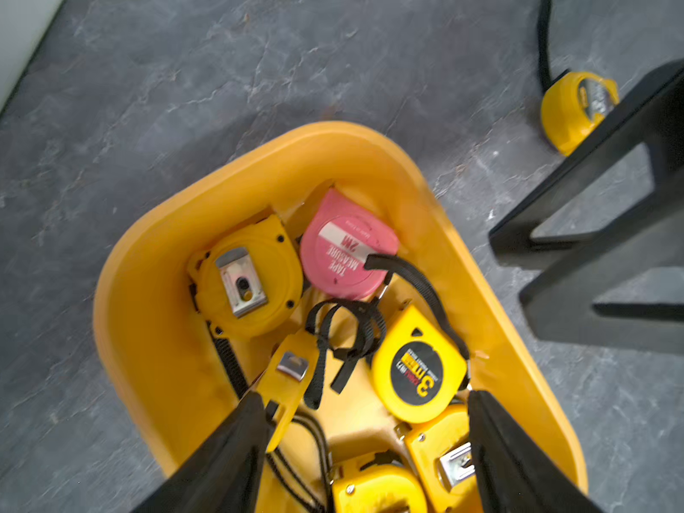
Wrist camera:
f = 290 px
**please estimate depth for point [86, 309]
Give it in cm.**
19.1 cm

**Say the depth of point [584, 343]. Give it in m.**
0.075 m

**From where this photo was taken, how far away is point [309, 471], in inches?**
7.5 in

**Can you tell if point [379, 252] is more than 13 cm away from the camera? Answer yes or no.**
Yes

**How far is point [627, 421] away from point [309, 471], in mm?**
246 mm

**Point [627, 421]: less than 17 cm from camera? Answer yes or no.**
No

